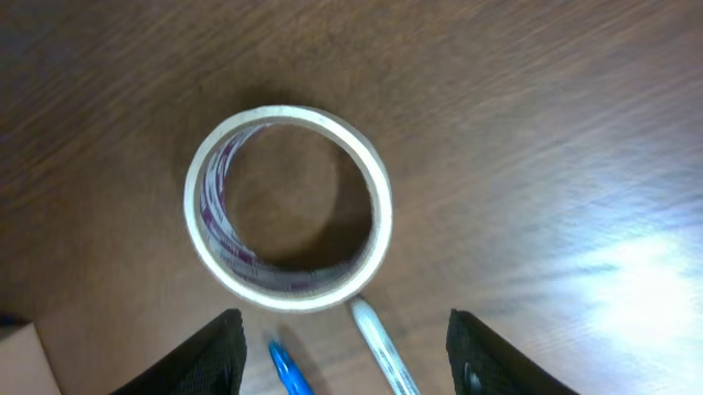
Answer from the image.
Question: How far should the fingers shift up or down, in the wrist frame, to be in line with the blue pen at (291, 377)? Round it.
Answer: Down by 10 centimeters.

Question: How far in the gripper's pointing direction does the white tape roll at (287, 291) lie beyond the fingertips? Round it.
Answer: Approximately 6 centimeters.

Question: From the wrist camera view, is the white tape roll on the gripper's left side?
Answer: Yes.

Question: From the jaws, how far left or right is the blue pen at (291, 377)? Round it.
Answer: Left by 3 centimeters.

Question: Teleop check — nudging the hand 2.6 centimeters forward, would it still be short of the blue pen at (291, 377)?
Answer: Yes.

